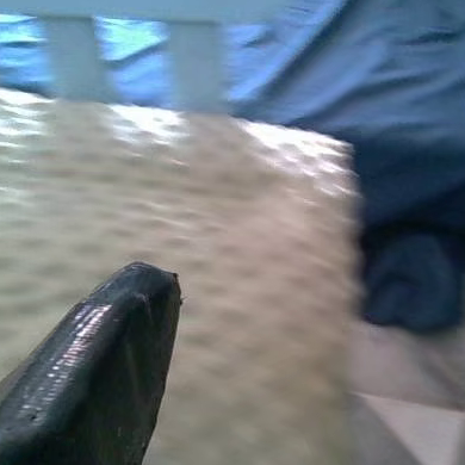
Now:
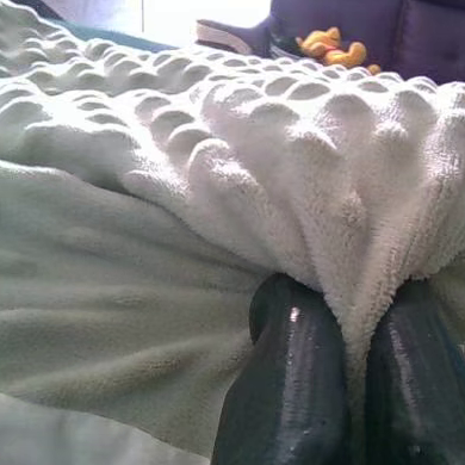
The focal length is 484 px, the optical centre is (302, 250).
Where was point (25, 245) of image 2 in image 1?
out of view
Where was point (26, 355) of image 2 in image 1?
out of view
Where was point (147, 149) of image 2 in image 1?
out of view
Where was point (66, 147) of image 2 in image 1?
out of view
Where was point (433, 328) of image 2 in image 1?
on the gripper
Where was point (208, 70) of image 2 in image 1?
out of view
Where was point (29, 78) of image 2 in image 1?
out of view
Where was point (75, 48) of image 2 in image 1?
out of view
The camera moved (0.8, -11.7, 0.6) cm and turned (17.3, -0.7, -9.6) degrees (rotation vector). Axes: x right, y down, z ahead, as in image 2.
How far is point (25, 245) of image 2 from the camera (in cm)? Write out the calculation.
Match in image 1: out of view, so can't triangulate
Depth by eye ≈ 11.1 cm
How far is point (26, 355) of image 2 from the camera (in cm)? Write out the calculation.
Match in image 1: out of view, so can't triangulate
Depth by eye ≈ 10.1 cm
